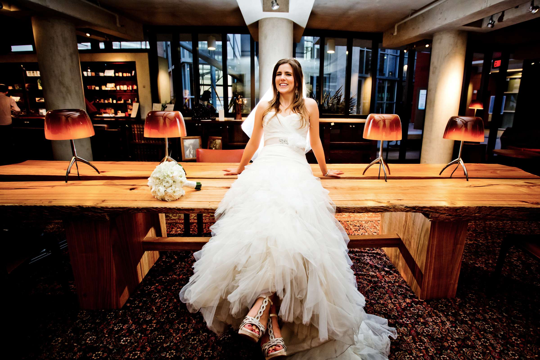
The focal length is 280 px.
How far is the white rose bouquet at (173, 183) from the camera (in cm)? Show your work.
Opposite edges: (147, 183), (201, 183)
True size ≈ 33.6 cm
Apparent size = 201 − 147 = 54 px
Depth = focal length × true size / apparent size = 280 × 33.6 / 54 = 174.2 cm
